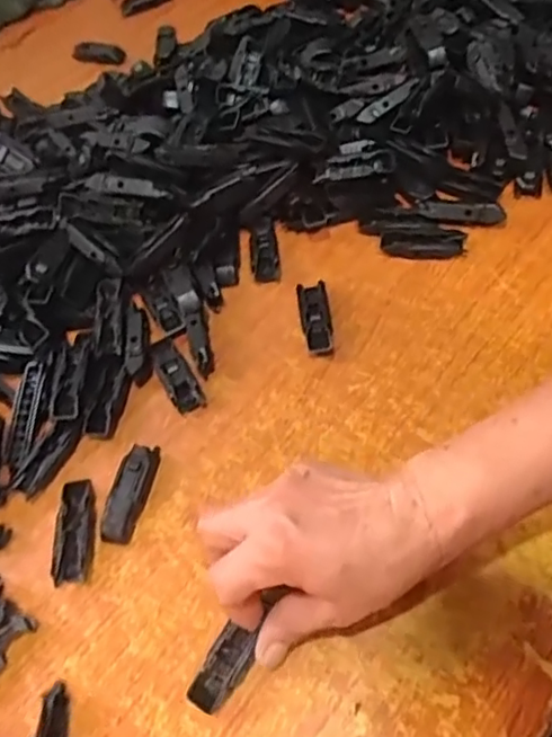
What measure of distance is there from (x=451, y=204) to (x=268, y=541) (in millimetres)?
320

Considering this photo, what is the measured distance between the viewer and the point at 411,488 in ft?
1.111

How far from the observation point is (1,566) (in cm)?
44.0

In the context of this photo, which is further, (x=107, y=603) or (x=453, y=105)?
(x=453, y=105)

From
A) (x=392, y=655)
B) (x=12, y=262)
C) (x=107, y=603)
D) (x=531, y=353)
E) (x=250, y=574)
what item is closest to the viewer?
(x=250, y=574)

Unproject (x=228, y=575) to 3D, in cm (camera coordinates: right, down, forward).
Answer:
(-2.4, 10.5, 34.3)

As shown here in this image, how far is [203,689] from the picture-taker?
0.377 meters

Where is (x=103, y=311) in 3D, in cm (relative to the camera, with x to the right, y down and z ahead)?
(-13.3, -4.4, 51.6)

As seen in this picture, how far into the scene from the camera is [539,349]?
1.501 ft

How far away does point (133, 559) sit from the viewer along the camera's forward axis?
16.88 inches

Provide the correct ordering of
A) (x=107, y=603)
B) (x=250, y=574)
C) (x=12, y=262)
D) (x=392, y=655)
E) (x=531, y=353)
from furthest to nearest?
1. (x=12, y=262)
2. (x=531, y=353)
3. (x=107, y=603)
4. (x=392, y=655)
5. (x=250, y=574)

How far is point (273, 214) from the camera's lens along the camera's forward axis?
56.1 centimetres

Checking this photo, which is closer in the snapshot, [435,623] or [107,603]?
[435,623]

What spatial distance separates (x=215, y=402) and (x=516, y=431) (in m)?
0.224

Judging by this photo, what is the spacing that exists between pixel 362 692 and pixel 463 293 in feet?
0.928

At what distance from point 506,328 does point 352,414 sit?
0.131 meters

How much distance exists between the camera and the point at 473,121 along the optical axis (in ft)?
1.793

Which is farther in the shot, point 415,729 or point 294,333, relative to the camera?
point 294,333

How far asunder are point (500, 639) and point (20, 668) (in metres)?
0.277

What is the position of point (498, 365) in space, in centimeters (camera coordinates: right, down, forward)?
(15.7, -0.2, 45.8)

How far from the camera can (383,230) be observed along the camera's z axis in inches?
20.59

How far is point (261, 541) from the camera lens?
33.5 centimetres

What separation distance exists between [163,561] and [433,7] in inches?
22.01
